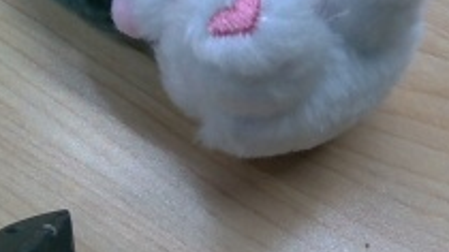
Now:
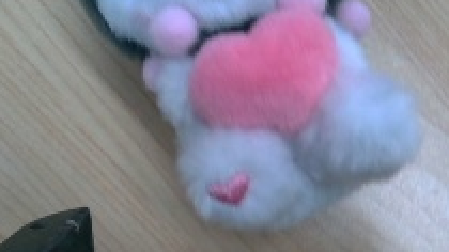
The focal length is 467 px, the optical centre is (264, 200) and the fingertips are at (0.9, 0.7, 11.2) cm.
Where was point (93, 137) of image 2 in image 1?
[64, 148]
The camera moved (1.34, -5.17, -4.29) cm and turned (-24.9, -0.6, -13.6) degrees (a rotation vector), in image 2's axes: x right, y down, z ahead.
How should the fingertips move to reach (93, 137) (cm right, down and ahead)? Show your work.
Same point in image 1: (64, 148)
Lens distortion: small
Without the rotation = (64, 148) rotated by (24.9, 0.6, 13.6) degrees = (81, -139)
Shift in y = -139 - 137 = -276 px
Pixels from centre = -139 - 200 = -339 px
Depth = (focal length × move down - pixels from centre × move ahead) / shift = (467 × (-5.17) - (-339) × (-4.29)) / (-276) = (-2414.39 - 1454.31) / (-276) = -3868.7 / (-276) = 14.0 cm
Right of the camera = (x - centre x) × depth / focal length = (93 - 264) × 14.0 / 467 = -5.1 cm
Down from the camera = (y - centre y) × depth / focal length = (137 - 200) × 14.0 / 467 = -1.9 cm
From the fingertips = (right, down, depth) - fingertips = (-5.1, -1.9, 14.0) - (0.9, 0.7, 11.2) = (-6.0, -2.6, 2.8) cm
Between the fingers? no
